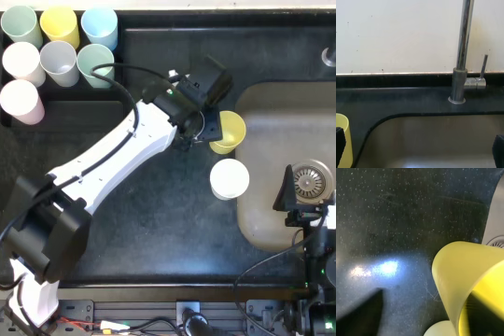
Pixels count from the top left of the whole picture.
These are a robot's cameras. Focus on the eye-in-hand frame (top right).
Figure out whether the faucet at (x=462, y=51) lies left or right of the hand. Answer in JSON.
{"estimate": "right"}
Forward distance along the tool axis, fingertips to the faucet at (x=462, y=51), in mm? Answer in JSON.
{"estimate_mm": 307}
